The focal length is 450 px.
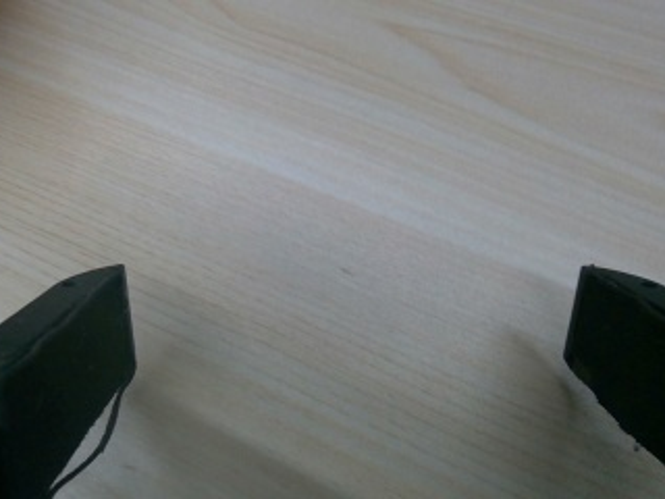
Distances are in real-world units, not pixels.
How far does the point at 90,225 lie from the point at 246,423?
6.5cm

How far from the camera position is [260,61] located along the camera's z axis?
0.142 m

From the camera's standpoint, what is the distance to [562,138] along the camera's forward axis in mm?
133

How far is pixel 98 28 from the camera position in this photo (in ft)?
0.483

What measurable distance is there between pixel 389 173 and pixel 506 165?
0.033 m

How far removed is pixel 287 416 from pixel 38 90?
12.4 centimetres

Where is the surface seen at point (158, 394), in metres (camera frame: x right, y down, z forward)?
(-0.038, 0.032, 0.097)

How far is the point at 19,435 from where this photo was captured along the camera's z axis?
0.175 ft

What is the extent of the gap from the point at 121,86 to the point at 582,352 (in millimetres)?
141

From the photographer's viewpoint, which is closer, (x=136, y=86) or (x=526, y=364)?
(x=526, y=364)

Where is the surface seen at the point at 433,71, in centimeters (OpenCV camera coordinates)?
(3.1, -5.6, 14.3)

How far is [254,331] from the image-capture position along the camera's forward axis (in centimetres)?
10.4

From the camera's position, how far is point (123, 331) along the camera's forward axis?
0.254 ft

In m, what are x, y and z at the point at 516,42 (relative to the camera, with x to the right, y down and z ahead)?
(0.060, -0.068, 0.150)

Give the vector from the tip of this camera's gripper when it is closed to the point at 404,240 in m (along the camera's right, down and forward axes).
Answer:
(0.015, -0.009, 0.003)

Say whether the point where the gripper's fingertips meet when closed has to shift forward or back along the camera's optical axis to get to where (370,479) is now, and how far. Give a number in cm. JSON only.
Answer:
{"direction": "back", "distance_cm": 2.1}

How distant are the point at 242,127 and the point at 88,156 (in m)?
0.044

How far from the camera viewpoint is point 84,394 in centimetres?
6.7

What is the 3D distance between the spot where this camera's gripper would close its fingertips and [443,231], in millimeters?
28

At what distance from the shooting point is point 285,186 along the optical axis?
0.400 feet

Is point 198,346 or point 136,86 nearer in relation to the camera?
point 198,346

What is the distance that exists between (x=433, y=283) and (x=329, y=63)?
7.9 centimetres

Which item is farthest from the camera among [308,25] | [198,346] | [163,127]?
[308,25]

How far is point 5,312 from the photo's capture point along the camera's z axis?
103 mm

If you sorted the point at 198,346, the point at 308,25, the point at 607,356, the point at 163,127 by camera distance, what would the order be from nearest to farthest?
the point at 607,356, the point at 198,346, the point at 163,127, the point at 308,25

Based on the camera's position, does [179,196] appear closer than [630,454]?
No

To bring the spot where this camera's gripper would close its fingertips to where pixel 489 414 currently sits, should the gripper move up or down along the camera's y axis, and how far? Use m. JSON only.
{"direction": "down", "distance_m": 0.029}
